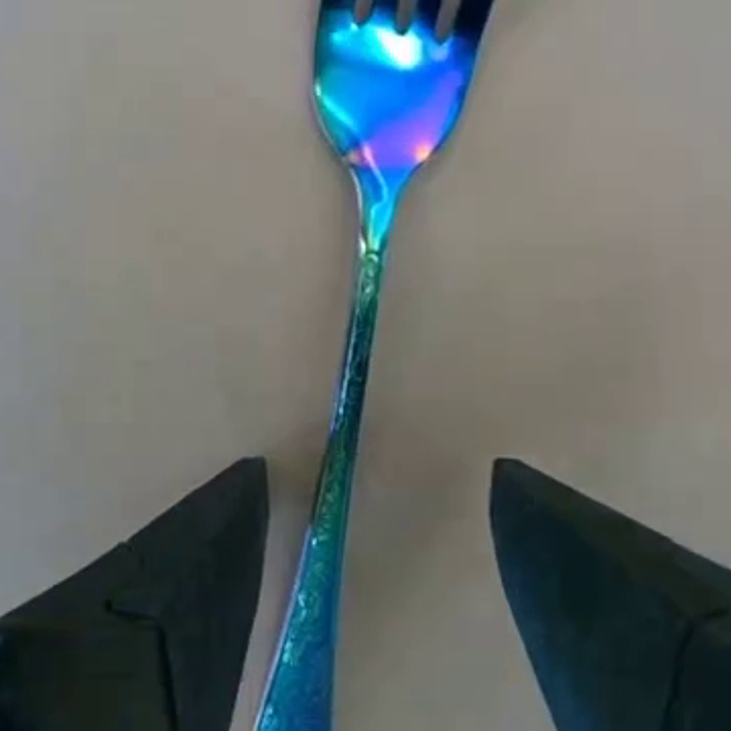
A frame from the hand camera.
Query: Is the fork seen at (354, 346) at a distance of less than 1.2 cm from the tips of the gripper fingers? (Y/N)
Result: N
